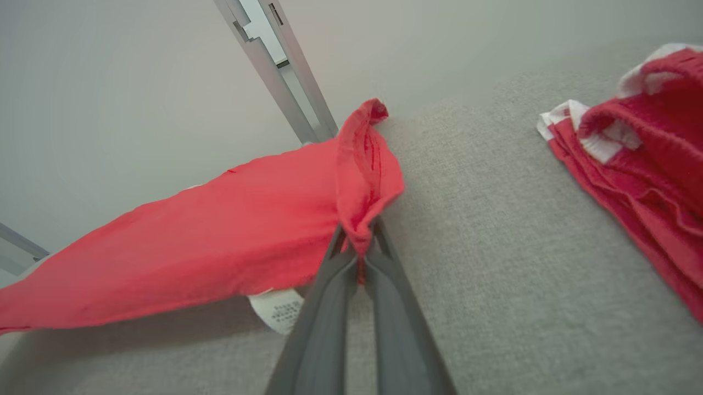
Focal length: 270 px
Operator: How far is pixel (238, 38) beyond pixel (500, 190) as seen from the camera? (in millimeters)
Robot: roughly 324 mm
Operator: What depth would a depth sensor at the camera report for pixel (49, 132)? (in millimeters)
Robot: roughly 586 mm
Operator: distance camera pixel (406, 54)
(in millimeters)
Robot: roughly 512 mm
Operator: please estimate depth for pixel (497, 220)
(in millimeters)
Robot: roughly 151 mm
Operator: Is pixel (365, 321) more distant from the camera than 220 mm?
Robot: no
